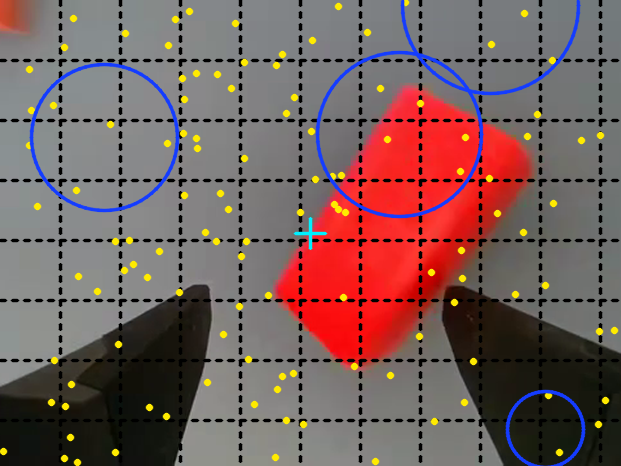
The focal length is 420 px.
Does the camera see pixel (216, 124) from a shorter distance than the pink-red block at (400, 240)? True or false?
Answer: False.
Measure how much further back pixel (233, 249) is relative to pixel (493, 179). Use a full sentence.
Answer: The additional distance from the camera to pixel (233, 249), beyond pixel (493, 179), is 0.046 m.
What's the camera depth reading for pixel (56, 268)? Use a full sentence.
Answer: The camera sees pixel (56, 268) at a depth of 0.162 m.
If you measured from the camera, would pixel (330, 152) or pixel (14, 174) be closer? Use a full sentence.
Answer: From the camera's viewpoint, the closer of pixel (330, 152) and pixel (14, 174) is pixel (330, 152).
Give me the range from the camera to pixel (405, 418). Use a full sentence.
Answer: The distance from the camera to pixel (405, 418) is 0.139 m.
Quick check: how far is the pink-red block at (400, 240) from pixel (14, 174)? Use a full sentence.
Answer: A string stretched from the pink-red block at (400, 240) to pixel (14, 174) would measure 0.153 m.
